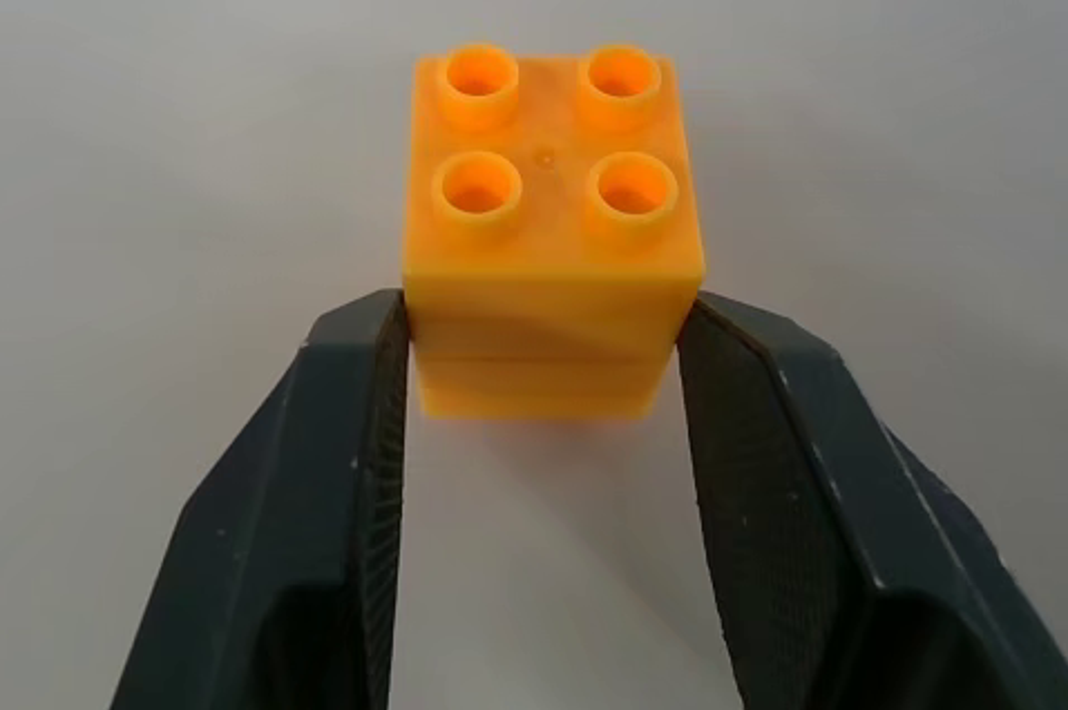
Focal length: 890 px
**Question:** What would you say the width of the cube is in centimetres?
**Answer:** 3.1

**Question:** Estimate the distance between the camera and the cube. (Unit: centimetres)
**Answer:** 9.3

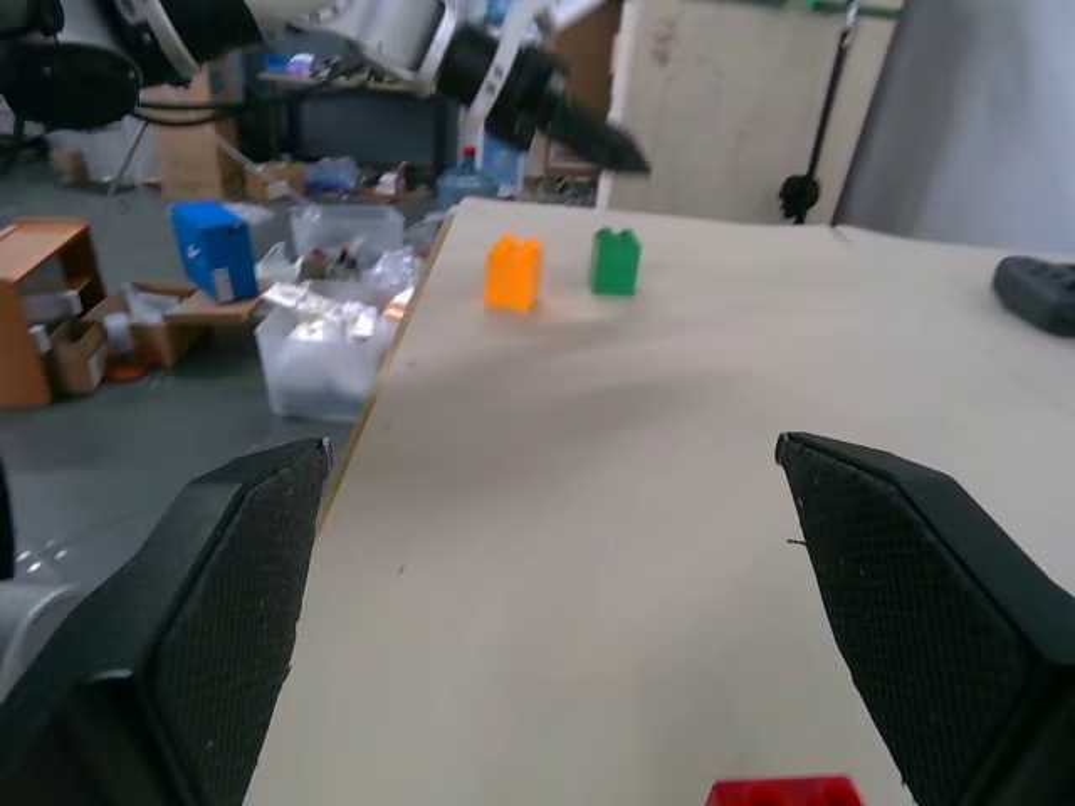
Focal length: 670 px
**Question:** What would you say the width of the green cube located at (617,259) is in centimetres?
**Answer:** 3.4

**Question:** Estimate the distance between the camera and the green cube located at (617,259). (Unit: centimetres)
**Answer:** 48.2

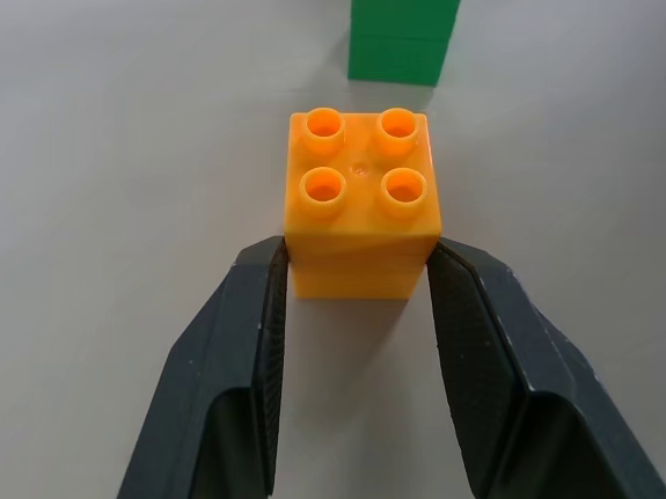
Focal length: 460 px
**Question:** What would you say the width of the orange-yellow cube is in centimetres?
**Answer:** 3.1

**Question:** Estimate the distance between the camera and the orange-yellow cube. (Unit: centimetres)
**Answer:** 9.4

